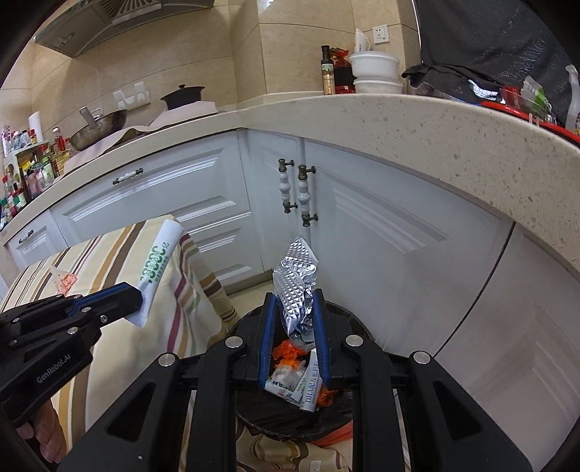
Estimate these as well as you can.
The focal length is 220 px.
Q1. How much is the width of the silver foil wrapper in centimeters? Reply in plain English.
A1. The silver foil wrapper is approximately 2.3 centimetres in width.

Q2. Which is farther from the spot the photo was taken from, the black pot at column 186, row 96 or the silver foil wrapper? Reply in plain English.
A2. Between the black pot at column 186, row 96 and the silver foil wrapper, the one lying at greater depth is the black pot.

